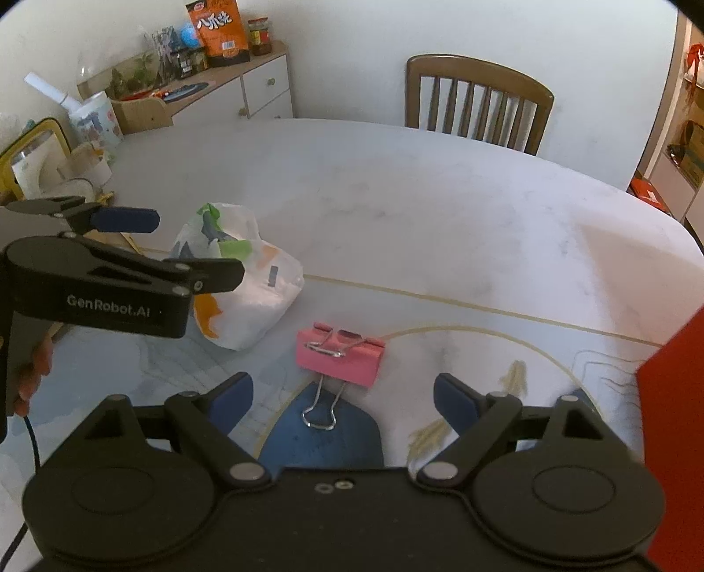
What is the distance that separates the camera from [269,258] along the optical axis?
223 mm

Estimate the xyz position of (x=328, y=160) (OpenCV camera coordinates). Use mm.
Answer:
(-20, -172, 377)

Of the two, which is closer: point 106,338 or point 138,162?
point 106,338

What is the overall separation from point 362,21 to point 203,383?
3.536ft

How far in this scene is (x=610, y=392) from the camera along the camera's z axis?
184 mm

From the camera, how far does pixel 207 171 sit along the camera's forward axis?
384 mm

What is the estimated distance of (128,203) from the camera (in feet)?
1.182

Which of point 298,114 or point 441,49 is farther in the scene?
point 298,114

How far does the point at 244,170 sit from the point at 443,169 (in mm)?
244

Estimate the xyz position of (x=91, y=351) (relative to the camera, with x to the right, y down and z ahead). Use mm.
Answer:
(-222, 45, 223)

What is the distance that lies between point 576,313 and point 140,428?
0.300m

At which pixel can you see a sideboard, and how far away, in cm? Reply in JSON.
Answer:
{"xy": [247, 84], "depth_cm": 73.1}

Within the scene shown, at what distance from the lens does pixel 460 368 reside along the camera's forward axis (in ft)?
0.686

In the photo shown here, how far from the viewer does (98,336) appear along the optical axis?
233 millimetres

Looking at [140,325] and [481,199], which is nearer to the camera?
[140,325]

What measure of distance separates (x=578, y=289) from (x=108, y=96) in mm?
976

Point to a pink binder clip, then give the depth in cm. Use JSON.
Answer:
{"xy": [339, 354], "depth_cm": 19.4}

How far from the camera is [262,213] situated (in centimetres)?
31.8

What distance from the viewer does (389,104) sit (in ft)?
3.164
